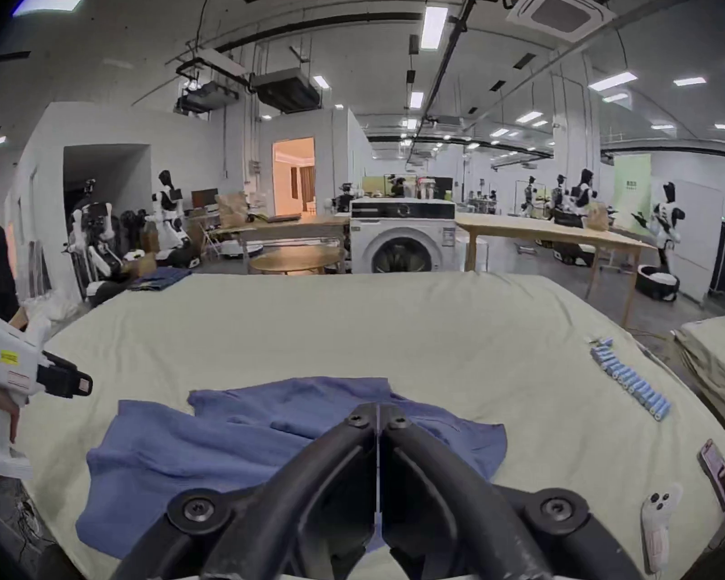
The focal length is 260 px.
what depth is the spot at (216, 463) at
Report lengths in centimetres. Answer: I'd say 25.9 cm.
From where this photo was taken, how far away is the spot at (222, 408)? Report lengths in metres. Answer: It's about 0.348 m away.
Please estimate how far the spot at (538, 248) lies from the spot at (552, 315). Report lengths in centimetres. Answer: Around 453.9 cm, point to point.
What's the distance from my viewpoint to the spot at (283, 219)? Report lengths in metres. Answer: 1.639 m or so.
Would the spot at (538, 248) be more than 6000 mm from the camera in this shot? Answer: No.
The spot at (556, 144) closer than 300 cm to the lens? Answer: No.
